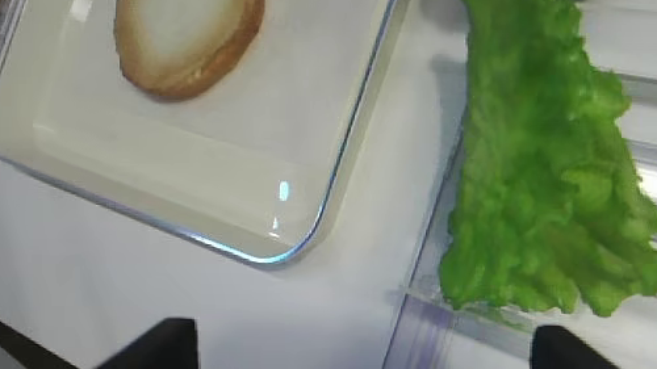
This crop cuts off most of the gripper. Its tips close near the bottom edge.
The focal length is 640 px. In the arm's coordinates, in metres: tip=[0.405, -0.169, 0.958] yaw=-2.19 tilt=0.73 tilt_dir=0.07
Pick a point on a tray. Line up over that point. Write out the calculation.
Tray: at (233, 170)
Spot straight below the gripper: (557, 343)
Gap right in the picture ~ -0.160 m
Gap up in the picture ~ 0.086 m
Picture right, in the arm's axes = (cos(yaw), sin(yaw)) = (cos(-2.19), sin(-2.19)) = (-0.580, -0.814)
Picture up, in the arm's axes = (-sin(yaw), cos(yaw)) = (0.814, -0.580)
Move = gap right * picture right + gap up * picture up = -0.160 * (-0.580, -0.814) + 0.086 * (0.814, -0.580) = (0.163, 0.080) m
New position = tip + move = (0.405, -0.169) + (0.163, 0.080) = (0.568, -0.089) m
Length of the move = sqrt(0.163**2 + 0.080**2) = 0.182 m
Lined up already (within 0.02 m)? 0.182 >= 0.02, so no
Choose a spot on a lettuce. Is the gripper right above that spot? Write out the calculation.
Lettuce: at (555, 222)
Spot straight below the gripper: (557, 343)
Gap right in the picture ~ 0.019 m
Gap up in the picture ~ 0.035 m
Picture right, in the arm's axes = (cos(yaw), sin(yaw)) = (cos(-2.19), sin(-2.19)) = (-0.580, -0.814)
Picture up, in the arm's axes = (-sin(yaw), cos(yaw)) = (0.814, -0.580)
Move = gap right * picture right + gap up * picture up = 0.019 * (-0.580, -0.814) + 0.035 * (0.814, -0.580) = (0.017, -0.036) m
New position = tip + move = (0.405, -0.169) + (0.017, -0.036) = (0.422, -0.205) m
Length of the move = sqrt(0.017**2 + (-0.036)**2) = 0.040 m
Lined up (within 0.02 m)? 0.040 >= 0.02, so no
